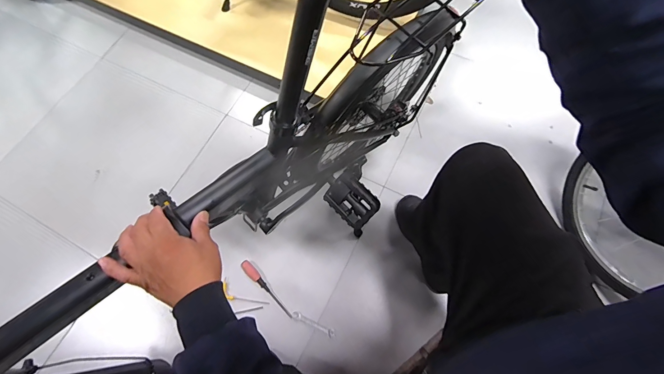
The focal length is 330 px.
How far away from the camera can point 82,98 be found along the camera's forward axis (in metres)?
1.114

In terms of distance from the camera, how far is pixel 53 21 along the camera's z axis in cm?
120.3

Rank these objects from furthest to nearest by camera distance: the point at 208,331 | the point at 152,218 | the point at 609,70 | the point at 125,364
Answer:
the point at 125,364, the point at 152,218, the point at 208,331, the point at 609,70

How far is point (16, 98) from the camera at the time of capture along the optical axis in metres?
1.106

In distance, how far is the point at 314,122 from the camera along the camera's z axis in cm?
62.2

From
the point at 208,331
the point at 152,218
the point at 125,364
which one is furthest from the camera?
the point at 125,364

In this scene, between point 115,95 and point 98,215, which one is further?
point 115,95

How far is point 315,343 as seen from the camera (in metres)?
0.880

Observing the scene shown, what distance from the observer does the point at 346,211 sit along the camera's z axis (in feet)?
2.131

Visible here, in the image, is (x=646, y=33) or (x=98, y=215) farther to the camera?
(x=98, y=215)

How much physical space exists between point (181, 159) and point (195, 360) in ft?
2.862

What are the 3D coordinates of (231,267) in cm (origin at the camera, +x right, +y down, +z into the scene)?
(-28.2, 22.4, 92.1)

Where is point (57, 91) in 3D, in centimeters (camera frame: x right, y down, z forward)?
(-97.5, -33.9, 112.9)

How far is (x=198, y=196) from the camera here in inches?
20.07

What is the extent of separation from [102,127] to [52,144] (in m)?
0.155

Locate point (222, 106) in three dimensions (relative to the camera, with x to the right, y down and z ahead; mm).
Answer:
(-387, -282, 1143)

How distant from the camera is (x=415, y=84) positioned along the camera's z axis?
3.036 feet

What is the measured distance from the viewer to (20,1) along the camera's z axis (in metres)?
1.216

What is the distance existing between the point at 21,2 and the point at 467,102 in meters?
1.720

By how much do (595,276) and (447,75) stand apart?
2.378ft

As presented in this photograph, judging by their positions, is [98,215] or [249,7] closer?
[98,215]

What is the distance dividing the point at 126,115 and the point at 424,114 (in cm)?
102.6

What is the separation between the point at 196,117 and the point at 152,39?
354mm
